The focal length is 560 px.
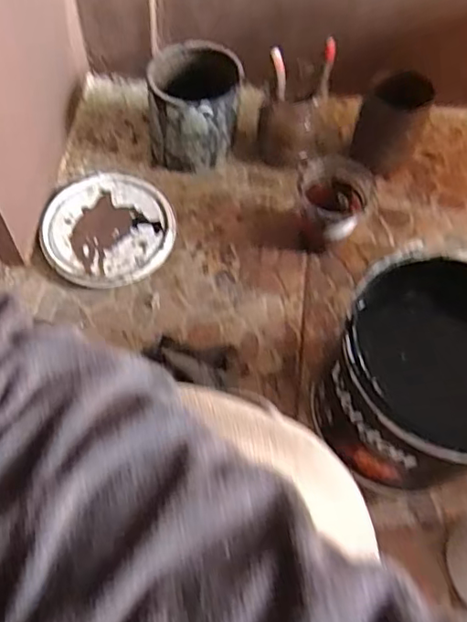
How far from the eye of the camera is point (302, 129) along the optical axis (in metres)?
0.76

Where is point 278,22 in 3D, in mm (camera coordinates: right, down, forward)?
(62, -447, 851)

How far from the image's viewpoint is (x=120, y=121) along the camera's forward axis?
0.86m

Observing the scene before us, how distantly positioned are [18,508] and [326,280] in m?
0.67

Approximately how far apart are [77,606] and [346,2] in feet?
3.00

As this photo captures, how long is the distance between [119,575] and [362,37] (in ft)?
3.08

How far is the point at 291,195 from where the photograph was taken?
81.6 centimetres

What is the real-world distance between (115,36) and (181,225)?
0.34 m

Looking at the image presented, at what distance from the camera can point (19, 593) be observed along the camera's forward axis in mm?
101

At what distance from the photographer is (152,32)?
0.84m

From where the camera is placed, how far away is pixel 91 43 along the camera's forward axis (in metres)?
0.85

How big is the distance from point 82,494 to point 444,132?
0.95 m

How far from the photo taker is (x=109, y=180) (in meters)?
0.77

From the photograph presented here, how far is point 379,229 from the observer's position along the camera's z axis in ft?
2.65

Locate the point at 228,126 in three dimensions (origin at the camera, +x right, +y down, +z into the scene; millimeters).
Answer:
(-13, -261, 772)

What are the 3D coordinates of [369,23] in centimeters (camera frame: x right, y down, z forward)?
(19.7, -44.0, 86.1)

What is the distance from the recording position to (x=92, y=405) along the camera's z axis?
126 mm
